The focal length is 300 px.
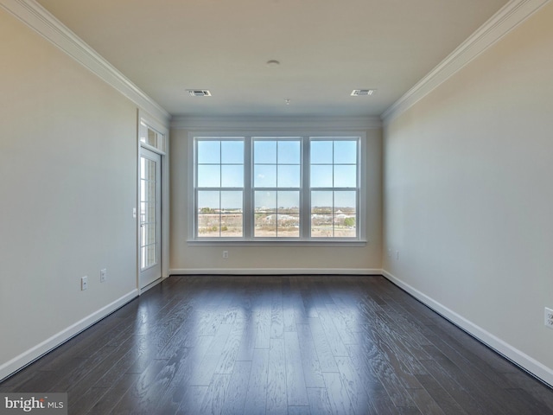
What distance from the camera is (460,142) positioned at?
9.57ft

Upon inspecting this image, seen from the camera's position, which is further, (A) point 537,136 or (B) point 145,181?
(B) point 145,181

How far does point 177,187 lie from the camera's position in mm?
5004

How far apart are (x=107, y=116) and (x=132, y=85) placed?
2.09 ft

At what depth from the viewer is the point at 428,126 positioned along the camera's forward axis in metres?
3.56

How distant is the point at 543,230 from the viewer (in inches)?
79.3

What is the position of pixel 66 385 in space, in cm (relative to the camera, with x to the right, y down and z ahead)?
(-136, 115, 196)

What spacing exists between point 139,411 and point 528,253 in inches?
107

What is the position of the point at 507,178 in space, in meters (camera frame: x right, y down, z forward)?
(1.77, -0.22, 2.32)

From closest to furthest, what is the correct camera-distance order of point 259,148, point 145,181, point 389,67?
point 389,67, point 145,181, point 259,148

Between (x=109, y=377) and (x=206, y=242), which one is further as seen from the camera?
(x=206, y=242)

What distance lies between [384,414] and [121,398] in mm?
1552

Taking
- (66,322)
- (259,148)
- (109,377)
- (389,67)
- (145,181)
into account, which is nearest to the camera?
(109,377)

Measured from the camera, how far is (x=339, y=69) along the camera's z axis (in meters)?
3.25

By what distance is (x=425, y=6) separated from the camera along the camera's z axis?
7.32 feet

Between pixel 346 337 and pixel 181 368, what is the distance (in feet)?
4.58

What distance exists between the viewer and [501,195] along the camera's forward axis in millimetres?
2381

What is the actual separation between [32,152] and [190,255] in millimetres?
3045

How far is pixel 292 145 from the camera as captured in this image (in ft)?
16.7

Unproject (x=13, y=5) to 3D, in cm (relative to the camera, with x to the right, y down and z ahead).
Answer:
(-180, -138, 207)

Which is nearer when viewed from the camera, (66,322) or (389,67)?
(66,322)

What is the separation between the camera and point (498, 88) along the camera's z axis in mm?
2424

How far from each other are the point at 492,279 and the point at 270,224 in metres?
3.21
